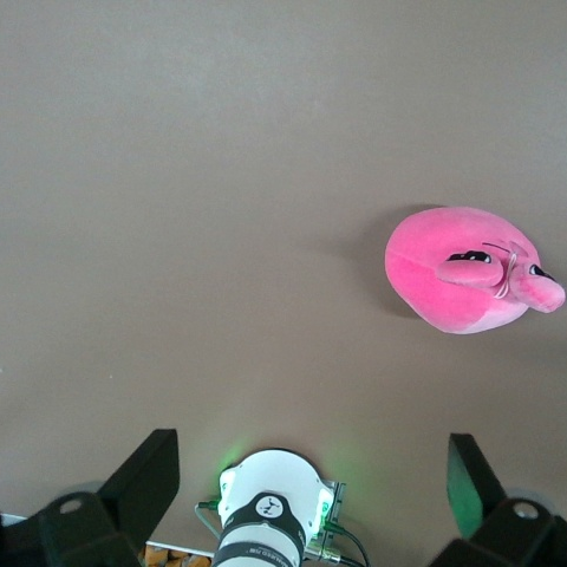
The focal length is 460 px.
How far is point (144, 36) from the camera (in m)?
0.552
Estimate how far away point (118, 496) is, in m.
0.115
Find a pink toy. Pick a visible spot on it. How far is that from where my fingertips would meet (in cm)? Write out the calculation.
Where the fingertips would meet: at (313, 461), depth ≈ 16.4 cm
Pink toy: at (466, 271), depth ≈ 42.7 cm
Forward = object depth - fingertip depth = 42.7 - 16.4 = 26.3 cm
Right of the fingertips ≈ 12.6 cm
Down from the fingertips ≈ -7.9 cm
Distance = sqrt(forward^2 + right^2 + down^2) = sqrt(26.3^2 + 12.6^2 + (-7.9)^2) = 30.2 cm
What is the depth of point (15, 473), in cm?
76.1
